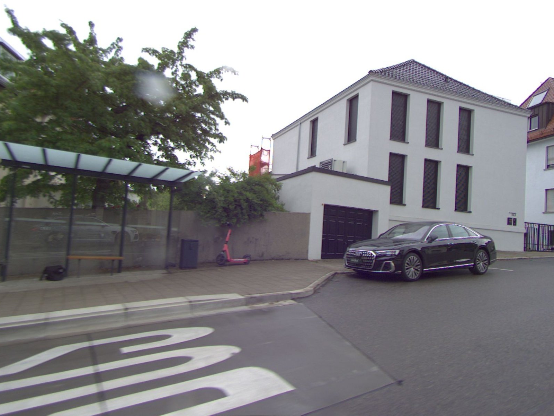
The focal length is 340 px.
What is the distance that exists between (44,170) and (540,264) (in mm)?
15338

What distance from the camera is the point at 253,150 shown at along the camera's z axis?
93.9 feet

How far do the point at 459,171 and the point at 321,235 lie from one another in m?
9.92

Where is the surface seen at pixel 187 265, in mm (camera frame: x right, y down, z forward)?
(-2483, 1506, 9257)

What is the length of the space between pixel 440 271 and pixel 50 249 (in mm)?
10525

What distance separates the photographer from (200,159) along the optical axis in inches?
461

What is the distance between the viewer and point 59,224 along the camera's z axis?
827 cm

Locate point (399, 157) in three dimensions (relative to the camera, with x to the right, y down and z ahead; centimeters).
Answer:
(590, -237, 1693)

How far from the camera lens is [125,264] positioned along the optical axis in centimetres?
911

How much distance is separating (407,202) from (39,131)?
15.0 metres

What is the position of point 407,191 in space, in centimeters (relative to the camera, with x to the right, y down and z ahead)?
(628, -76, 1685)

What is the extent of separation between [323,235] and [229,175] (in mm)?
4271

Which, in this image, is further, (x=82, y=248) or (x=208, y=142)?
(x=208, y=142)

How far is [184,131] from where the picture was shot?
1234 centimetres

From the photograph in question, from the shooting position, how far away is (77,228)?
337 inches

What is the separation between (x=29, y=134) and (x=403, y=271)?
32.1 feet

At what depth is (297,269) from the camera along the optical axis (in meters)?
9.24

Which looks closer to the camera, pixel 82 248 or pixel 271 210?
pixel 82 248

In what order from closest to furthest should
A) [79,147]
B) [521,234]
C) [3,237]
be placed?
1. [3,237]
2. [79,147]
3. [521,234]

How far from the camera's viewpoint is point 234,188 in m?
10.6

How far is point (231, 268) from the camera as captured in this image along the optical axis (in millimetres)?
9162

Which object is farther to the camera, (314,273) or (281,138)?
(281,138)

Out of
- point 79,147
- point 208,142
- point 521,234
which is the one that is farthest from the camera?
point 521,234
